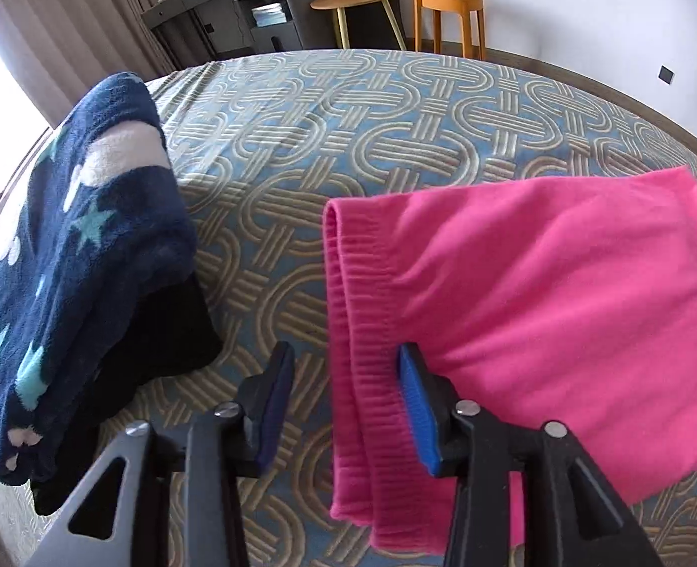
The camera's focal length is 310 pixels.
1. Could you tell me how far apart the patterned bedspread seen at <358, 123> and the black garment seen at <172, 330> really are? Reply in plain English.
It comes to 20.1 cm.
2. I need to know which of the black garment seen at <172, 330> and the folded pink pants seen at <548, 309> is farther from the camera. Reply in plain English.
The black garment, by depth.
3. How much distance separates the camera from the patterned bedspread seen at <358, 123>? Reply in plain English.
Roughly 22.3 cm.
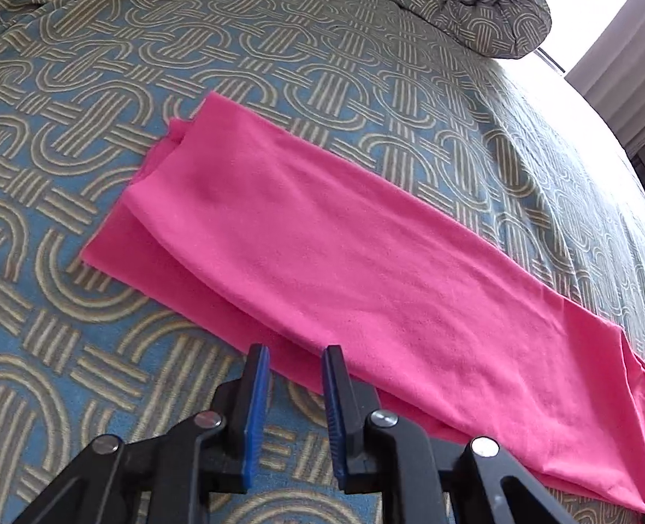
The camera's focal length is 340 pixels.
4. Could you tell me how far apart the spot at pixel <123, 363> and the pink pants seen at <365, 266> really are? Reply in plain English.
It comes to 12.1 cm.
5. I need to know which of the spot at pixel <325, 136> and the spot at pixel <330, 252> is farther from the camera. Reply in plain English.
The spot at pixel <325, 136>, by depth.
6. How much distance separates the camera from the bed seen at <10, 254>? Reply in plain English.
Roughly 10.8 cm.
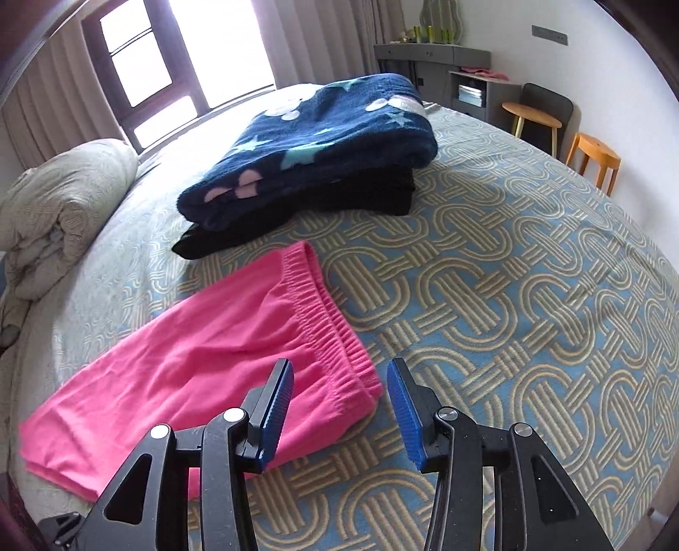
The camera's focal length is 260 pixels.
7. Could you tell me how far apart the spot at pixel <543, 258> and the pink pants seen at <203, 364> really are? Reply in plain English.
It comes to 32.0 cm.
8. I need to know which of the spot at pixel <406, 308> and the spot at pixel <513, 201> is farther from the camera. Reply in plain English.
The spot at pixel <513, 201>, by depth.
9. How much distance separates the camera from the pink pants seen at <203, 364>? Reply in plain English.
Roughly 18.8 cm.
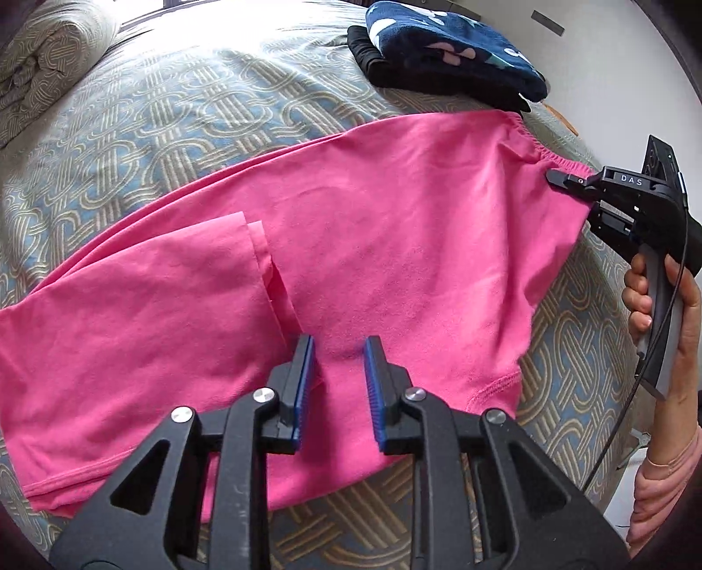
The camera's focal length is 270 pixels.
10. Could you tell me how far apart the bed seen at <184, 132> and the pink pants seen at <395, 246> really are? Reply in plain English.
It comes to 20.3 cm.
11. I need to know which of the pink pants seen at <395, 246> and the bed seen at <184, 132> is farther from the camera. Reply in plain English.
The bed, by depth.
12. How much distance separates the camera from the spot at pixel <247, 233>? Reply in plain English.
Roughly 12.6 cm.
